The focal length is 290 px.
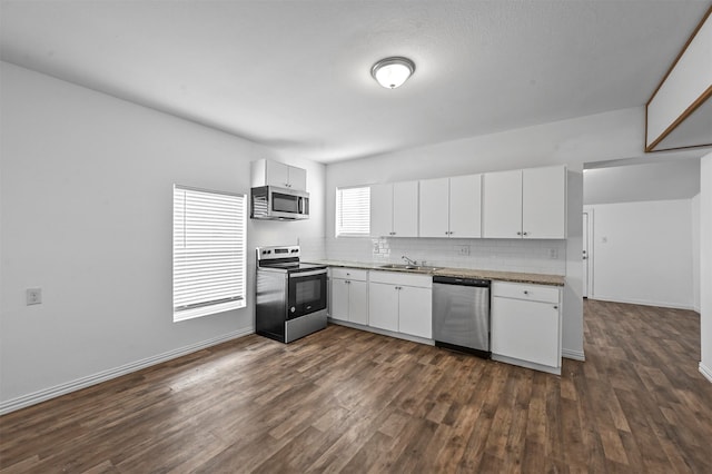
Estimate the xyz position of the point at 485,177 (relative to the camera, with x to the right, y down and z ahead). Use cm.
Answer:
(154, -71, 346)

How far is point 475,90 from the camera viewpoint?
104 inches

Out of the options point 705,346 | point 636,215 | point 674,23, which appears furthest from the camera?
point 636,215

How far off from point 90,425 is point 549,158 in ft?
16.0

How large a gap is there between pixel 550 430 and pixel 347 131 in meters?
3.47

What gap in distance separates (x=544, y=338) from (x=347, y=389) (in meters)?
1.99

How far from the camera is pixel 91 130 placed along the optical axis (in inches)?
103

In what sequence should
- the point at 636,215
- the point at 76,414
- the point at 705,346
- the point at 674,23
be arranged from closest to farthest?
the point at 674,23 → the point at 76,414 → the point at 705,346 → the point at 636,215

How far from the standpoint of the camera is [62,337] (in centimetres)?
246

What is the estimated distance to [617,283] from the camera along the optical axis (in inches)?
234

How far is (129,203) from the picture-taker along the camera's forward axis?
2.86 metres

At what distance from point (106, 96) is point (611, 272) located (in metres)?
8.50

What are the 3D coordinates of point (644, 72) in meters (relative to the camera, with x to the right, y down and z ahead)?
(2.31, -1.31, 2.33)

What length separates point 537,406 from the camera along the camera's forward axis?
90.8 inches

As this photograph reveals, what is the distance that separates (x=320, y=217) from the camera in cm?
522

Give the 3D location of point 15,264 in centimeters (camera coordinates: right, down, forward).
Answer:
(-263, 21, 225)

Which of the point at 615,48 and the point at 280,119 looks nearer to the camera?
the point at 615,48

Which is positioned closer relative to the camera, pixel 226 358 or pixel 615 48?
pixel 615 48

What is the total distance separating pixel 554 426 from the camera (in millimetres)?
2062

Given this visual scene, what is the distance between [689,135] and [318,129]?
350 cm

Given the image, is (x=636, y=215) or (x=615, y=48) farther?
(x=636, y=215)

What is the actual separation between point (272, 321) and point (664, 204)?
739cm

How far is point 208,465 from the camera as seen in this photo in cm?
170
